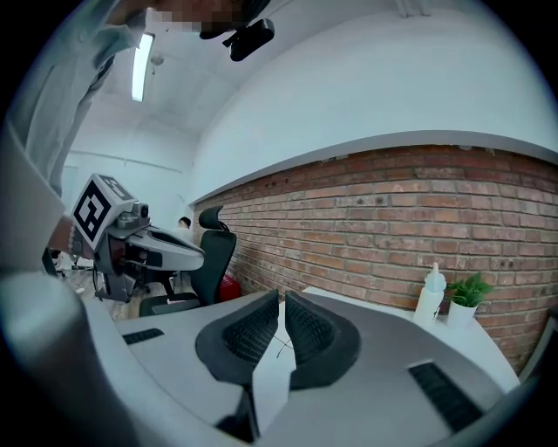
Give me the range from the camera to the surface at column 304, row 280. Answer in millimetres.
Answer: It's about 703 mm away.
How far away does the surface at column 206, row 208 sit from the point where this was shot? Answer in millimetres.
Answer: 1952 mm or so.
If I'm looking through this camera, how far away is the surface at column 376, row 298? Answer in millimetres.
Answer: Roughly 457 mm from the viewpoint.
